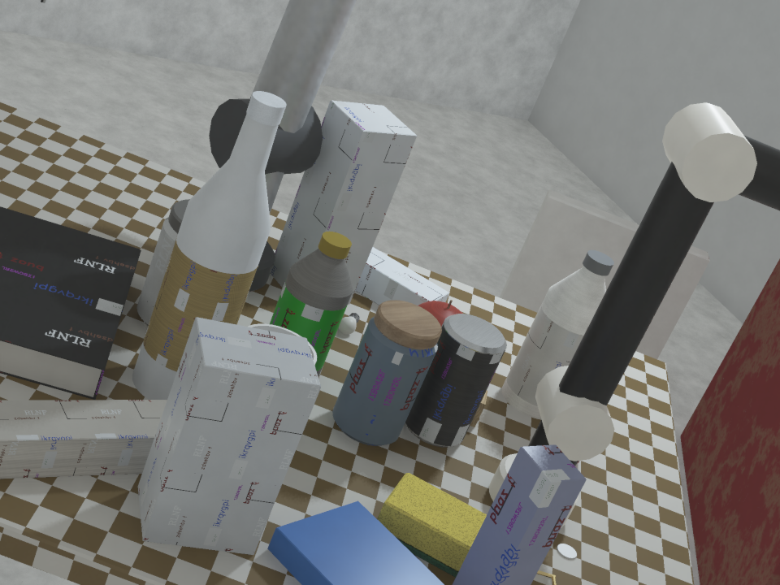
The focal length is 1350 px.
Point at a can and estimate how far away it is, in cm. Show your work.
Pixel: (456, 380)
Endpoints: (427, 442), (482, 318)
Apparent size = sqrt((482 - 427)^2 + (442 - 318)^2) = 136 px
True size: about 13.3 cm
Distance from the camera = focal length * true size / apparent size = 1350 * 13.3 / 136 = 132.0 cm
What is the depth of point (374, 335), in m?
1.25
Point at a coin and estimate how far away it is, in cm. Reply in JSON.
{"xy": [566, 551], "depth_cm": 125.8}
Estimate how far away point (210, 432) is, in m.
1.02
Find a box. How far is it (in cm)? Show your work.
Pixel: (346, 185)
Endpoints: (299, 184), (384, 215)
Apparent size = sqrt((384 - 299)^2 + (215 - 184)^2) = 90 px
True size: about 9.8 cm
Distance from the camera = focal length * true size / apparent size = 1350 * 9.8 / 90 = 147.0 cm
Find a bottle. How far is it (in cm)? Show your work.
Pixel: (556, 331)
Endpoints: (516, 410), (597, 251)
Apparent size = sqrt((597 - 516)^2 + (410 - 251)^2) = 178 px
True size: about 19.5 cm
Distance from the camera = focal length * true size / apparent size = 1350 * 19.5 / 178 = 147.9 cm
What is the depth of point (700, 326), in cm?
377.8
